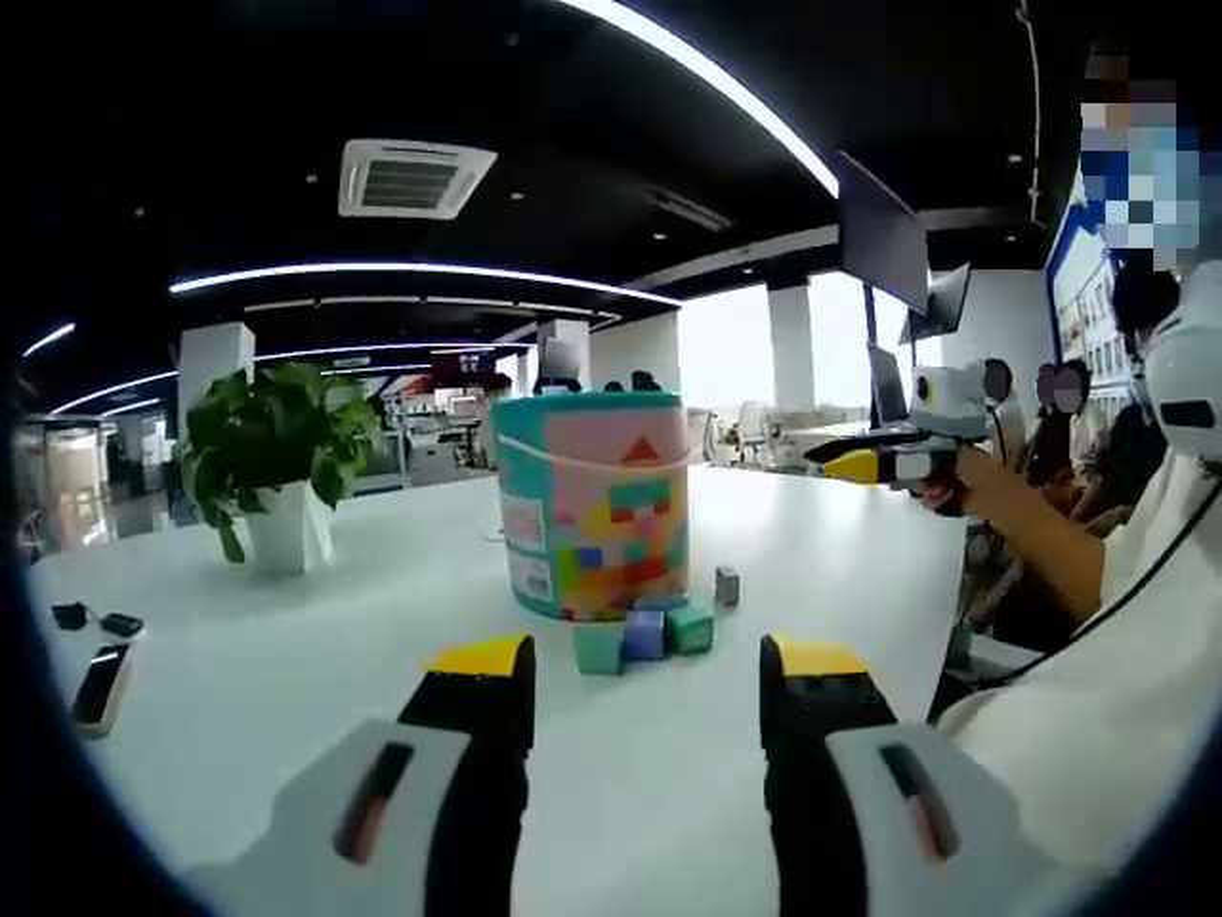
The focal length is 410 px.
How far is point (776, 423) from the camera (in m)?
4.55
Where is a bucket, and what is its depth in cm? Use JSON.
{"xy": [592, 472], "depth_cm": 32.6}
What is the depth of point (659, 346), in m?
5.93
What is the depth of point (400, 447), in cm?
237.7
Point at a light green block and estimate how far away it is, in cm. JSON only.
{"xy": [596, 640], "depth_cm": 26.8}
